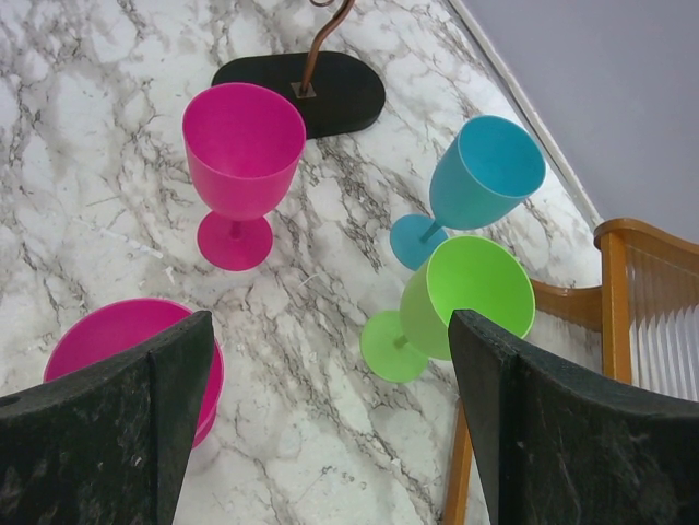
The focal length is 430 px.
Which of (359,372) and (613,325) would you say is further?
(359,372)

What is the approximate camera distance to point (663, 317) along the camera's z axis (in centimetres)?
43.5

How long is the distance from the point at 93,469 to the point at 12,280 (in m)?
0.381

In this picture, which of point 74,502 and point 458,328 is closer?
point 74,502

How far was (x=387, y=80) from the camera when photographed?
1.954 ft

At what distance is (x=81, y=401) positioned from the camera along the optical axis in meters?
0.075

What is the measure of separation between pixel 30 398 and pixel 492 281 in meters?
0.304

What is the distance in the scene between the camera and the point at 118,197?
423 mm

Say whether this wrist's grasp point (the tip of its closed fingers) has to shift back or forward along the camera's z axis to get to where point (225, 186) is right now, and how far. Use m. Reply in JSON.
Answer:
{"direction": "forward", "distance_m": 0.138}

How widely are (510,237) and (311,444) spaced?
344 mm

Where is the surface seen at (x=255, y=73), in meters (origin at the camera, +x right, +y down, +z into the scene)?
(-0.115, -0.227, 0.510)

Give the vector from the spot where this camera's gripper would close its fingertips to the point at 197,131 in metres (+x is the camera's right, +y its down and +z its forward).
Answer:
(-0.103, -0.112, 0.154)

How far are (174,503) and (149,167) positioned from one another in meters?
0.404

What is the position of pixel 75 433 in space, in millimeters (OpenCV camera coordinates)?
(-47, 29, 72)

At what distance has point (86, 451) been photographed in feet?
0.246

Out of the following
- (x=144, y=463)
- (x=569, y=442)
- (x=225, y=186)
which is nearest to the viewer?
(x=569, y=442)

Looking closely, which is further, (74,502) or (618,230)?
(618,230)

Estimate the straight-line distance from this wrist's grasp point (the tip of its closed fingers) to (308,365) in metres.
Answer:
0.272

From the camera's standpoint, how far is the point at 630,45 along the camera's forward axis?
1.719 feet

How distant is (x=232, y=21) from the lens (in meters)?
0.560

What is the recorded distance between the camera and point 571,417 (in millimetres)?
71

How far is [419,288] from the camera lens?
29.9cm

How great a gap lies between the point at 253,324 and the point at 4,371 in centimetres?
19.9

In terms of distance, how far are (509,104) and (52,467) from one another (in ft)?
2.368

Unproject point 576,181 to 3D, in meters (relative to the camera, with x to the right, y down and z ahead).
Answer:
(0.329, -0.122, 0.626)

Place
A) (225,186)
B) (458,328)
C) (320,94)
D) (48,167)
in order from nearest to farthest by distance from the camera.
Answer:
(458,328)
(225,186)
(48,167)
(320,94)

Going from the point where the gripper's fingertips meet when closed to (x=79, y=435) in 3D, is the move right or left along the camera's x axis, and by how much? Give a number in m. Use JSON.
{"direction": "left", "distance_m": 0.040}
